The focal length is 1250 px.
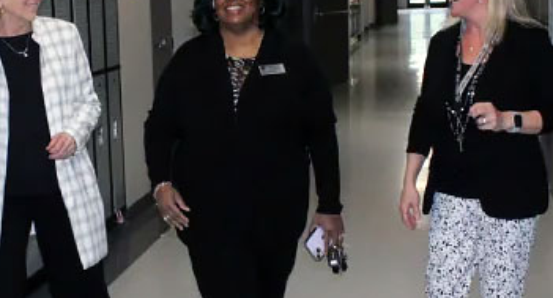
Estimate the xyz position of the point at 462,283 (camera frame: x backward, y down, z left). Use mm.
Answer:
(-3661, 392, -543)

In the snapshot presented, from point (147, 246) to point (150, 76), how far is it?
1962 mm

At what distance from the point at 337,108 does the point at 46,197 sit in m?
10.6

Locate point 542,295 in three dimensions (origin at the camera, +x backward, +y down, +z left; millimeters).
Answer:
(-5601, 654, -1188)

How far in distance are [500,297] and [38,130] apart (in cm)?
144

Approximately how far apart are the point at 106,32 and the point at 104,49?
0.37 ft

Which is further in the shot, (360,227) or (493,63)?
(360,227)

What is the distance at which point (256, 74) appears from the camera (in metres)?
3.69

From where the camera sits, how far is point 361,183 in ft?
29.3

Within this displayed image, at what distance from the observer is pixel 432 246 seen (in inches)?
145

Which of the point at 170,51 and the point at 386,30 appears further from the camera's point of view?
the point at 386,30

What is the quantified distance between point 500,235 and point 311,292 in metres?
2.27

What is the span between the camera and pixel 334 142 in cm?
383

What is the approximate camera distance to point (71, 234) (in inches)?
149

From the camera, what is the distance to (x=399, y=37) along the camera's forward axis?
30367 mm

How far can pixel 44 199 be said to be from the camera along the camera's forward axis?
376cm

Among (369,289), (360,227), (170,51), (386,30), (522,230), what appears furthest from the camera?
(386,30)

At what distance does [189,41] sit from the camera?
385 centimetres

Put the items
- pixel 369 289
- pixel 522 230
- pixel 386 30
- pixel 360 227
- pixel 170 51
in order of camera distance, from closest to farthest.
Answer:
pixel 522 230
pixel 369 289
pixel 360 227
pixel 170 51
pixel 386 30

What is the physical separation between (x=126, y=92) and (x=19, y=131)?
165 inches

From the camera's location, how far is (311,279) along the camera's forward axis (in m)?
5.99

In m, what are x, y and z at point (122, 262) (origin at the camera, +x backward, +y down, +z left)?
(-6.47, 0.59, 0.80)

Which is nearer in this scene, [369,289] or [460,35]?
[460,35]
